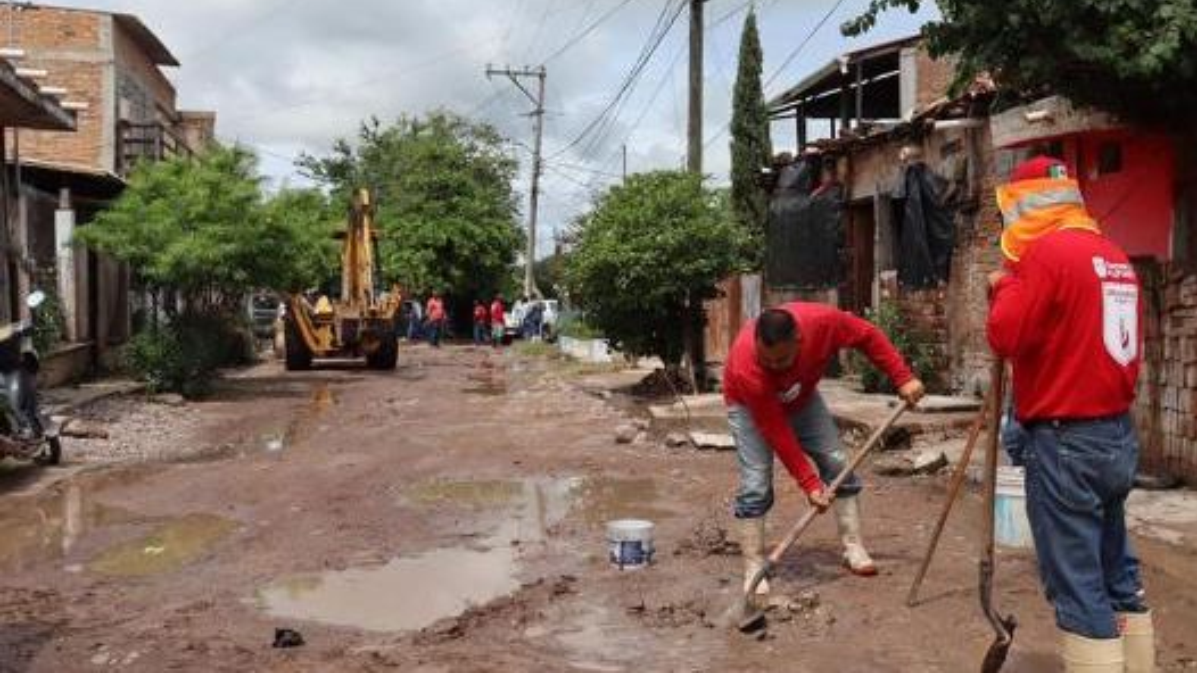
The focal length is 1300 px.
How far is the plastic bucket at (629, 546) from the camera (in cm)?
678.5
